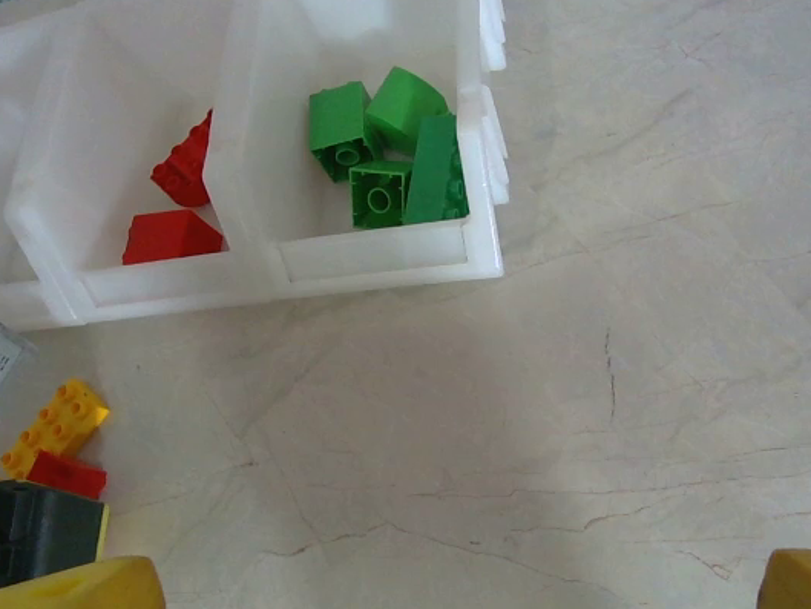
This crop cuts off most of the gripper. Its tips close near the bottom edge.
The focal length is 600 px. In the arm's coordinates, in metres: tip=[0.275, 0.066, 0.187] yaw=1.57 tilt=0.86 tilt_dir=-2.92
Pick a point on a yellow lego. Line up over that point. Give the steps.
Yellow lego: pixel (66, 422)
Going straight down, the gripper lands at: (563, 590)
Error right in the image ≈ -0.273 m
Error up in the image ≈ 0.090 m
Image right, in the arm's axes = (cos(yaw), sin(yaw)) = (cos(1.57), sin(1.57)) = (0.001, 1.000)
Image up, in the arm's axes = (-sin(yaw), cos(yaw)) = (-1.000, 0.001)
Move = error right × image right + error up × image up = -0.273 × (0.001, 1.000) + 0.090 × (-1.000, 0.001) = (-0.090, -0.273) m
New position = tip + move = (0.275, 0.066) + (-0.090, -0.273) = (0.185, -0.207) m
Length of the move = √((-0.090)² + (-0.273)²) = 0.287 m
Lined up before moving (within 0.02 m)? 0.287 ≥ 0.02, so no
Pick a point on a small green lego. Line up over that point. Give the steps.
Small green lego: pixel (345, 141)
Going straight down, the gripper lands at: (563, 590)
Error right in the image ≈ -0.094 m
Error up in the image ≈ 0.221 m
Image right, in the arm's axes = (cos(yaw), sin(yaw)) = (cos(1.57), sin(1.57)) = (0.001, 1.000)
Image up, in the arm's axes = (-sin(yaw), cos(yaw)) = (-1.000, 0.001)
Move = error right × image right + error up × image up = -0.094 × (0.001, 1.000) + 0.221 × (-1.000, 0.001) = (-0.221, -0.094) m
New position = tip + move = (0.275, 0.066) + (-0.221, -0.094) = (0.054, -0.028) m
Length of the move = √((-0.221)² + (-0.094)²) = 0.240 m
Lined up before moving (within 0.02 m)? 0.240 ≥ 0.02, so no
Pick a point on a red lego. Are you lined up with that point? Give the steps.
Red lego: pixel (178, 174)
Going straight down, the gripper lands at: (563, 590)
Error right in the image ≈ -0.209 m
Error up in the image ≈ 0.233 m
Image right, in the arm's axes = (cos(yaw), sin(yaw)) = (cos(1.57), sin(1.57)) = (0.001, 1.000)
Image up, in the arm's axes = (-sin(yaw), cos(yaw)) = (-1.000, 0.001)
Move = error right × image right + error up × image up = -0.209 × (0.001, 1.000) + 0.233 × (-1.000, 0.001) = (-0.233, -0.209) m
New position = tip + move = (0.275, 0.066) + (-0.233, -0.209) = (0.042, -0.143) m
Length of the move = √((-0.233)² + (-0.209)²) = 0.313 m
Lined up (within 0.02 m)? 0.313 ≥ 0.02, so no
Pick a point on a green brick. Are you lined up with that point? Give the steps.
Green brick: pixel (403, 100)
Going straight down, the gripper lands at: (563, 590)
Error right in the image ≈ -0.063 m
Error up in the image ≈ 0.244 m
Image right, in the arm's axes = (cos(yaw), sin(yaw)) = (cos(1.57), sin(1.57)) = (0.001, 1.000)
Image up, in the arm's axes = (-sin(yaw), cos(yaw)) = (-1.000, 0.001)
Move = error right × image right + error up × image up = -0.063 × (0.001, 1.000) + 0.244 × (-1.000, 0.001) = (-0.244, -0.063) m
New position = tip + move = (0.275, 0.066) + (-0.244, -0.063) = (0.031, 0.003) m
Length of the move = √((-0.244)² + (-0.063)²) = 0.252 m
Lined up (within 0.02 m)? 0.252 ≥ 0.02, so no
